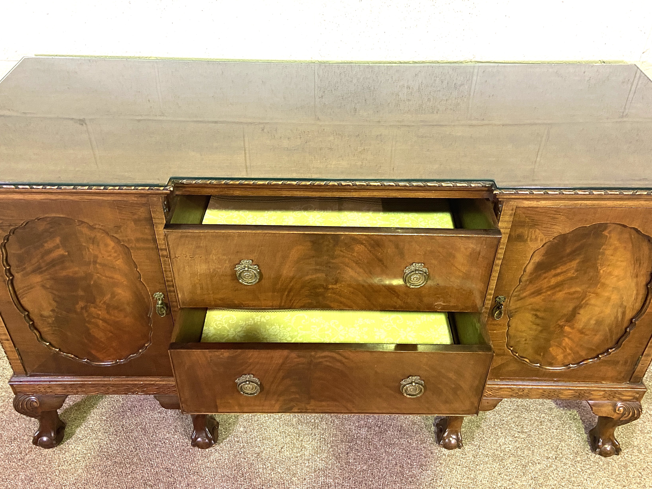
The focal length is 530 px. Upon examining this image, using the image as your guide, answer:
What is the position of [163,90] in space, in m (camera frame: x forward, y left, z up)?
(0.93, 0.29, 0.27)

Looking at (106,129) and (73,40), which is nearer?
(106,129)

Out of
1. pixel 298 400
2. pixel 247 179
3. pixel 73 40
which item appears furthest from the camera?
pixel 73 40

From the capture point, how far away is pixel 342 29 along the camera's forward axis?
104 centimetres

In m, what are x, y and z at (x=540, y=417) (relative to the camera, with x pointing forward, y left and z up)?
(1.14, -0.46, -0.37)

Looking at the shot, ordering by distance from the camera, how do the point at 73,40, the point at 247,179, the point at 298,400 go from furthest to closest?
the point at 73,40 → the point at 298,400 → the point at 247,179

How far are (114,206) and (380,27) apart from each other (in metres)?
0.63

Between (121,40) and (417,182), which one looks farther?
(121,40)

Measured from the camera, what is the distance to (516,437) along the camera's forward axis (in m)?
1.10

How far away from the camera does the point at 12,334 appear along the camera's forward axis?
90 cm

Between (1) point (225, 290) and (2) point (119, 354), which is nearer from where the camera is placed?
(1) point (225, 290)

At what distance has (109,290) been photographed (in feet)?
2.77

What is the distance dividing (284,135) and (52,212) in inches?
13.7

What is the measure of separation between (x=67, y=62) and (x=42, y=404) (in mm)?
657

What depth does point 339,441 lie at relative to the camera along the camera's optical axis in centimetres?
109

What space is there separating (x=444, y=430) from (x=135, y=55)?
979mm

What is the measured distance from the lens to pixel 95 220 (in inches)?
29.6

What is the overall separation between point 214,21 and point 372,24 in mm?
308

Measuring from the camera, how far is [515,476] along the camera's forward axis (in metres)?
1.03

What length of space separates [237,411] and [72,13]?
2.66ft

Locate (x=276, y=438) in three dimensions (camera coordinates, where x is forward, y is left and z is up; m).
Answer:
(1.09, 0.10, -0.40)

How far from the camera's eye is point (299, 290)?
80 centimetres

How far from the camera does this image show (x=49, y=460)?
1044 millimetres
